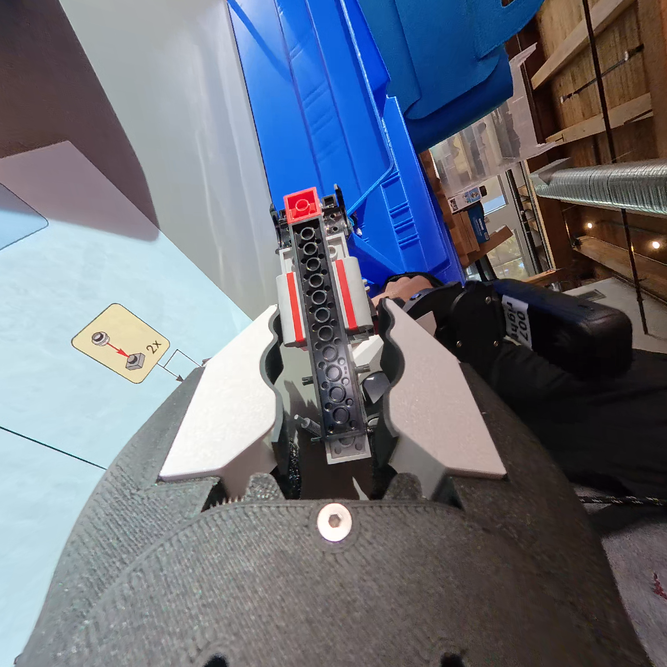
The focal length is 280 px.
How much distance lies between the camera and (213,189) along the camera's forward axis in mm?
179

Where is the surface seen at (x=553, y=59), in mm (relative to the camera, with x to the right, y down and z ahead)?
(3463, -4312, 4411)

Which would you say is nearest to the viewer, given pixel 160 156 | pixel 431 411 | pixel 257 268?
pixel 431 411

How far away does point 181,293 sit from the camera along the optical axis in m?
0.137

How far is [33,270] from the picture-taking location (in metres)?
0.093

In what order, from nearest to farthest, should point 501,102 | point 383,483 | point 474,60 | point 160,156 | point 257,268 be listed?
point 160,156, point 257,268, point 383,483, point 474,60, point 501,102

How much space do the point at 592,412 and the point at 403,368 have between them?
34.8 cm

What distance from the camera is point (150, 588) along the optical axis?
0.043 meters

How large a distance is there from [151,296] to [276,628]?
12.6 centimetres

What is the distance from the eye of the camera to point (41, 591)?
2.93 inches

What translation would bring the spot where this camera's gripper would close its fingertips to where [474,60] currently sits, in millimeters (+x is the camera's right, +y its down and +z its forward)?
(211, -392, 266)

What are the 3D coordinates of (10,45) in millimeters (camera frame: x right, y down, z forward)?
(-123, -110, 107)

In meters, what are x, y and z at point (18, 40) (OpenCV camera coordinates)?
(-0.123, -0.115, 0.110)

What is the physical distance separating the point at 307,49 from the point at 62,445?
0.281m

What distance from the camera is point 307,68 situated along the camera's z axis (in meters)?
0.207

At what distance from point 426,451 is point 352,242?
18.7 centimetres

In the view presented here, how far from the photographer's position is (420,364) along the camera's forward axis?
92mm

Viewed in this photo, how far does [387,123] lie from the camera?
0.388 metres

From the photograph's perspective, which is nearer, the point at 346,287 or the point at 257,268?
the point at 346,287

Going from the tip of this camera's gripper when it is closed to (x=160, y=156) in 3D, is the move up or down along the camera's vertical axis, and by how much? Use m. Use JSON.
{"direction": "up", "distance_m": 0.079}

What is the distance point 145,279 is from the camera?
124 mm

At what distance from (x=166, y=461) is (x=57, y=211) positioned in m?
0.106

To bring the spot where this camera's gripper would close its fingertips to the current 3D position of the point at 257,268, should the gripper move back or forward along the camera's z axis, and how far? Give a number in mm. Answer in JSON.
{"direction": "forward", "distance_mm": 40}

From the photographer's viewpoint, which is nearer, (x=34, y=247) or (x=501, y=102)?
(x=34, y=247)

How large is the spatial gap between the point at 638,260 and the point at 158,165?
20.757 ft

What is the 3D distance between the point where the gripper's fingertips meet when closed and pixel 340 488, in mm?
134

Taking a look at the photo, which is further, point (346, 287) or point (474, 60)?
point (474, 60)
